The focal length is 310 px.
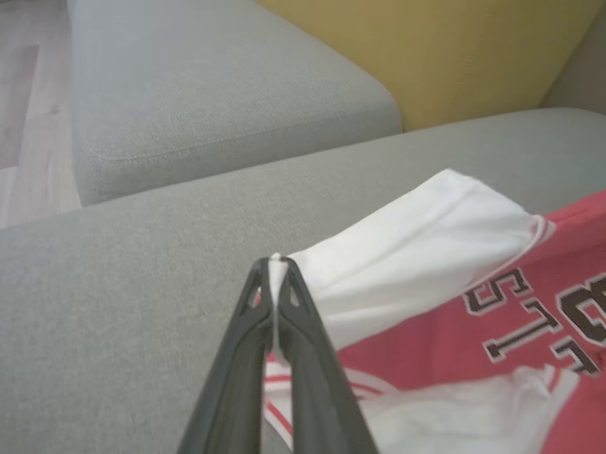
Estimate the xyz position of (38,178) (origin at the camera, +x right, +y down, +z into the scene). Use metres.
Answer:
(-0.781, -0.145, 0.832)

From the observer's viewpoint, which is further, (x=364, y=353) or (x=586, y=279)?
(x=586, y=279)

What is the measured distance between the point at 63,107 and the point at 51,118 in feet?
0.274

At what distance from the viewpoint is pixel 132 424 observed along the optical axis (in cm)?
15.4

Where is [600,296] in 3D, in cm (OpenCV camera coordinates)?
(21.8, 5.1, 23.4)

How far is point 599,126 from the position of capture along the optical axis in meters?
0.506

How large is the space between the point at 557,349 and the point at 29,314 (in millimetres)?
356

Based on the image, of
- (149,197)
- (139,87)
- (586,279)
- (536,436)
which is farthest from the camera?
(139,87)

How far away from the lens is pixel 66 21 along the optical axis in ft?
6.124

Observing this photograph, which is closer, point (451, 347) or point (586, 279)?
point (451, 347)

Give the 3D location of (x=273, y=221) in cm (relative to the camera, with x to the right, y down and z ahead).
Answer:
(-2.6, -0.5, 27.3)

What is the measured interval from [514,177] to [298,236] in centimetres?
25.4

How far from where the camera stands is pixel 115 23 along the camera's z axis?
0.694m

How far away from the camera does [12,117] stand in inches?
40.99

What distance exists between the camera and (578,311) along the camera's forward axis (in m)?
0.226

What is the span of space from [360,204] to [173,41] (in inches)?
21.64

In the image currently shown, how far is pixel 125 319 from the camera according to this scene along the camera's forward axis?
0.196 metres

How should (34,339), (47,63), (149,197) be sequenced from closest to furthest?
(34,339)
(149,197)
(47,63)

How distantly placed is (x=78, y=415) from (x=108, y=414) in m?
0.017

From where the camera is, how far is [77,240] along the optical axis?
25.0 cm

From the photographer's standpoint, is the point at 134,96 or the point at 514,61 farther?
the point at 514,61

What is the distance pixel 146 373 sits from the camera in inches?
6.81

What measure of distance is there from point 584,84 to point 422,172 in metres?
0.570
